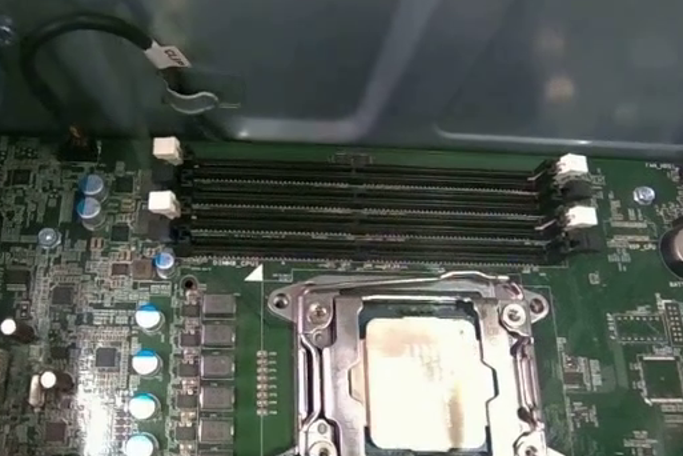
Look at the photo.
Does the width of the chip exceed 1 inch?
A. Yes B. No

A. Yes

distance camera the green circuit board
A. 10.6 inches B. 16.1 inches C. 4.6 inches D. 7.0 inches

D. 7.0 inches

